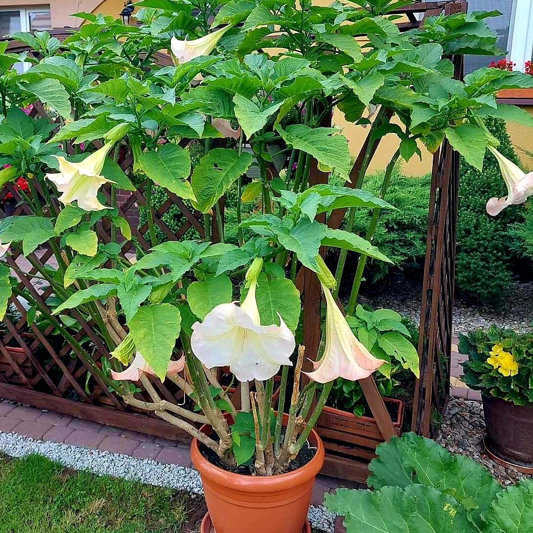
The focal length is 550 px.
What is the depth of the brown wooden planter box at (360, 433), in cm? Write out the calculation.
Edge pixels: (316, 427), (402, 427)
True size ≈ 34.0 cm
Apparent size = 402 - 316 = 86 px
Depth = focal length × true size / apparent size = 550 × 34.0 / 86 = 217.4 cm
